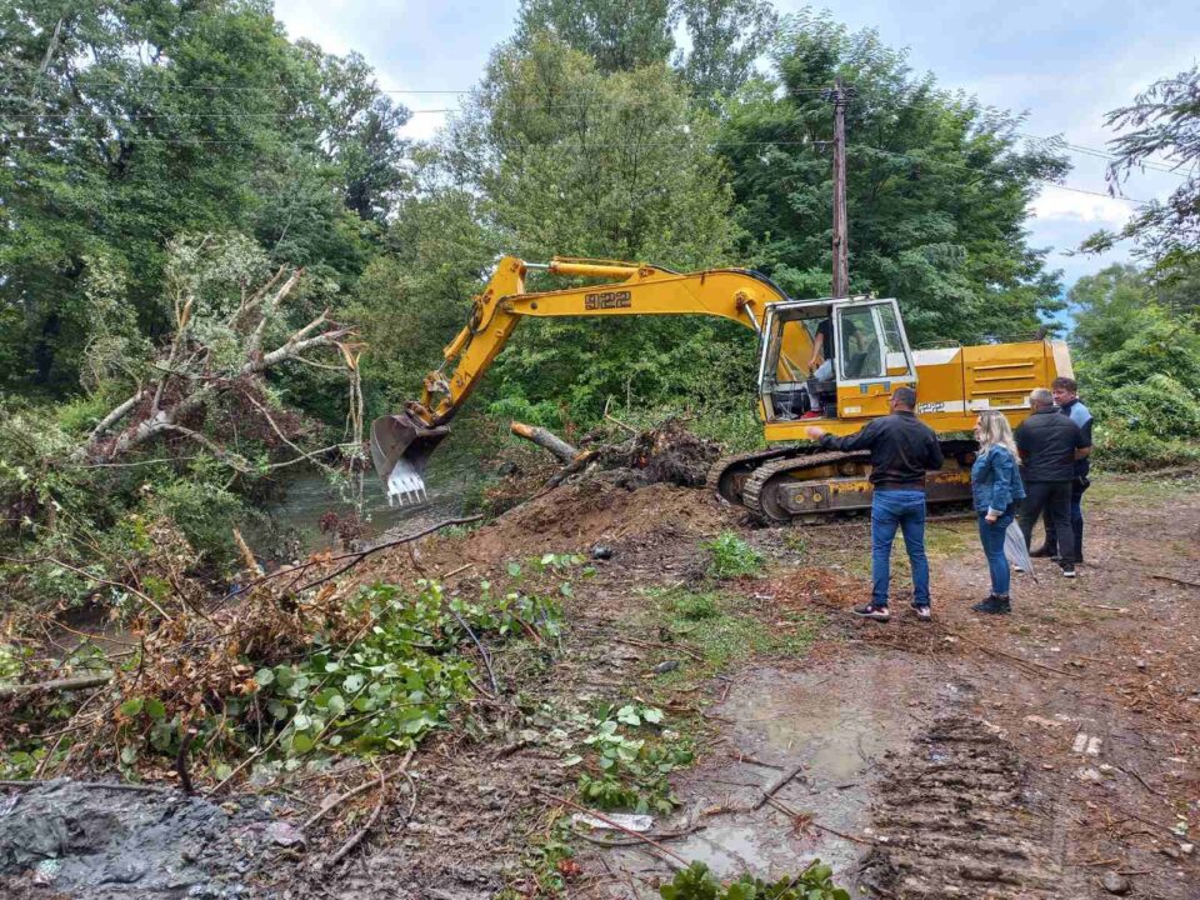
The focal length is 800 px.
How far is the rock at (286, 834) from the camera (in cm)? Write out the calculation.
Endpoints: (263, 831), (306, 841)
True size ~ 17.4 cm
Size in the image = sqrt((306 - 263)**2 + (841 - 831)**2) = 44 px
Depth = focal length * true size / size in the image = 800 * 17.4 / 44 = 316.4 cm
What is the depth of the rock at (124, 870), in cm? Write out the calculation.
Endpoints: (105, 870), (148, 870)
True size ~ 15.5 cm
Size in the image = 148 - 105 = 43 px
Depth = focal length * true size / size in the image = 800 * 15.5 / 43 = 288.4 cm
